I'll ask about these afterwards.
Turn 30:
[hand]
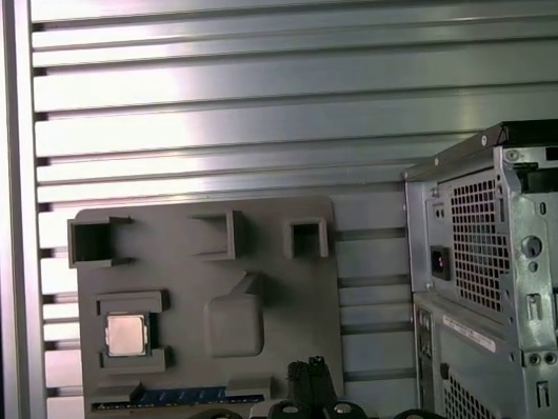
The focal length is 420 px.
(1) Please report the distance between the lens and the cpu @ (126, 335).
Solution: About 33.6 cm.
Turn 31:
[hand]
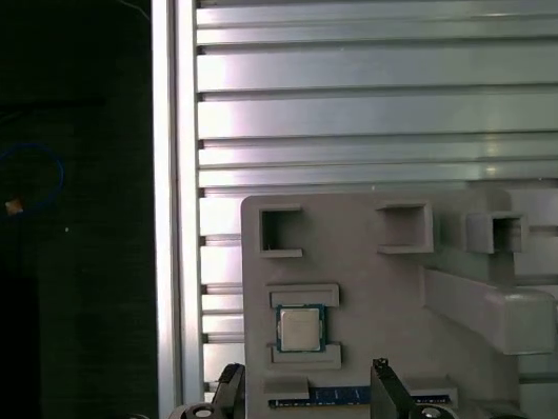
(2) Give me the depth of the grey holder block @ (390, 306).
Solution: The grey holder block @ (390, 306) sits about 33.0 cm away.
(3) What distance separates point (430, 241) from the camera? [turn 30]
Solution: 33.5 cm, roughly.
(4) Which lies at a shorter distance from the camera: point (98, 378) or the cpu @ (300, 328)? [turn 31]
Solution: The cpu @ (300, 328), by the look of it.
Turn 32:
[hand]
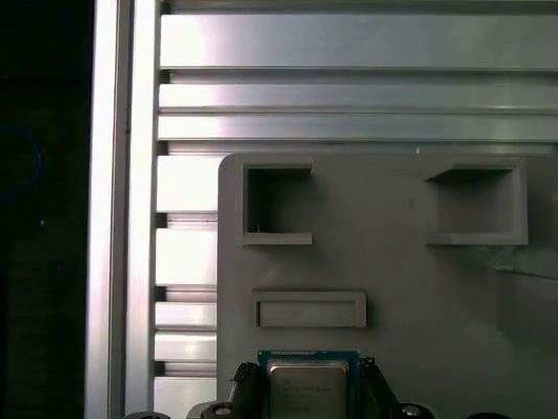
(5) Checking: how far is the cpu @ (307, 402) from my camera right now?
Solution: It's 14.4 cm away.
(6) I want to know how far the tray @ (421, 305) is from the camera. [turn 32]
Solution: I'd say 21.4 cm.
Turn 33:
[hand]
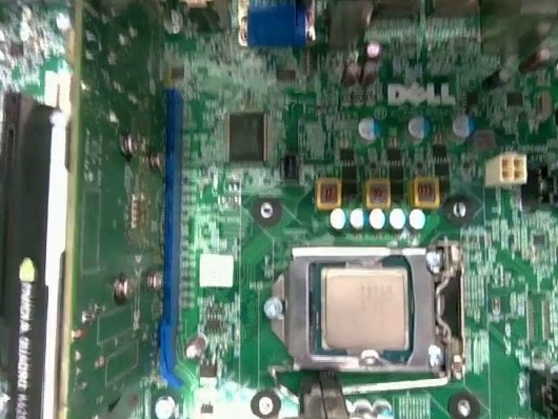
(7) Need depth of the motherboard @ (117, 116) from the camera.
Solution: The motherboard @ (117, 116) sits about 11.7 cm away.
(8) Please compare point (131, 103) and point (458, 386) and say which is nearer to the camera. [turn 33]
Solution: I'd say point (131, 103).
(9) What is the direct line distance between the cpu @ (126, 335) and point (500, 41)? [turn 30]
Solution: Close to 40.4 cm.
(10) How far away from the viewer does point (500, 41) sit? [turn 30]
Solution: The camera is 36.0 cm from point (500, 41).
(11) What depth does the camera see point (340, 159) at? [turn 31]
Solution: Approximately 34.4 cm.
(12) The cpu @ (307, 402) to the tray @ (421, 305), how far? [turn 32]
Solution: Around 9.7 cm.
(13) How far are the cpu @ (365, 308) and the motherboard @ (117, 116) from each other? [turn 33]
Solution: 10.8 cm or so.
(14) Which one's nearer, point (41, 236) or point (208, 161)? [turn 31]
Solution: Point (208, 161), it seems.
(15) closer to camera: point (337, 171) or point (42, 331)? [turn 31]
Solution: Point (337, 171), by the look of it.
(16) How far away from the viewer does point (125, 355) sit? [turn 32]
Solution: Estimated at 22.6 cm.
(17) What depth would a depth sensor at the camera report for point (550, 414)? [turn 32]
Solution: 21.0 cm or so.
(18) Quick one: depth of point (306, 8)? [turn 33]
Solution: 16.7 cm, roughly.
